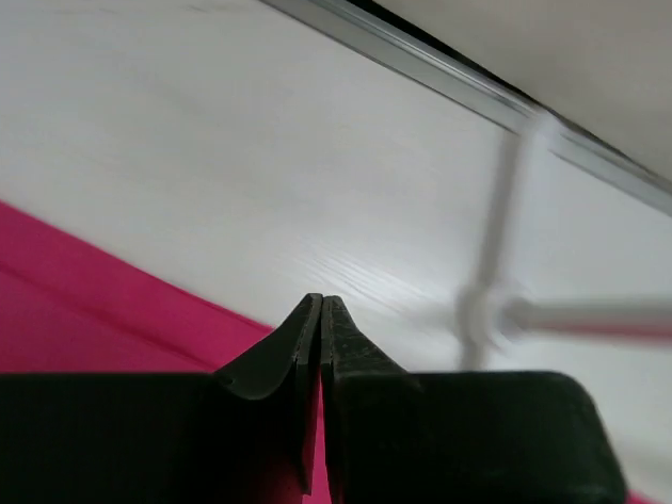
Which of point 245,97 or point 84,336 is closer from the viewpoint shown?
point 84,336

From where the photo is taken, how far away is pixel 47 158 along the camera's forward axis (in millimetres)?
296

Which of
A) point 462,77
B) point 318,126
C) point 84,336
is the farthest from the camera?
point 462,77

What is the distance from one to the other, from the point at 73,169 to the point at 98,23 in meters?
0.12

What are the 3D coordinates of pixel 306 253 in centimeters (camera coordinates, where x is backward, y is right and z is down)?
(-32.7, -2.3, 0.1)

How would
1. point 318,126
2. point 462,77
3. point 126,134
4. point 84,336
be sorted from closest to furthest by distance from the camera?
point 84,336, point 126,134, point 318,126, point 462,77

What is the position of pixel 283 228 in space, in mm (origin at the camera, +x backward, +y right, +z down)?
(-326, -41, -18)

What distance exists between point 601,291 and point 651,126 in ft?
0.52

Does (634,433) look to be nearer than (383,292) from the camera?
No

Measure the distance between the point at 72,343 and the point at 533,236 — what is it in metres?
0.38

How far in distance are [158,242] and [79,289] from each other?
6.1 cm

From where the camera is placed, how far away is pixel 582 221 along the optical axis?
1.285ft

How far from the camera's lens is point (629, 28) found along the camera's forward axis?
30.7 cm

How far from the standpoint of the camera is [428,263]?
349mm

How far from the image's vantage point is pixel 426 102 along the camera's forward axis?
1.219 ft

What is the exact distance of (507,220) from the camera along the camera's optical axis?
360 mm

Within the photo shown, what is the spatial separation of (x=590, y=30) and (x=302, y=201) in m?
0.26

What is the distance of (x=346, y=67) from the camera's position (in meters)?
0.36

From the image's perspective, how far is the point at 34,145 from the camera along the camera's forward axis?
29.5 cm

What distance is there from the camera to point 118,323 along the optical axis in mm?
290

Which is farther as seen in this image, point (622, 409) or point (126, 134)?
point (622, 409)

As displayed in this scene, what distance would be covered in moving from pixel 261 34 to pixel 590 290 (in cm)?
36.9

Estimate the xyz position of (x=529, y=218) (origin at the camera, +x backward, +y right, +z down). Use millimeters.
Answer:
(-367, 171, -29)
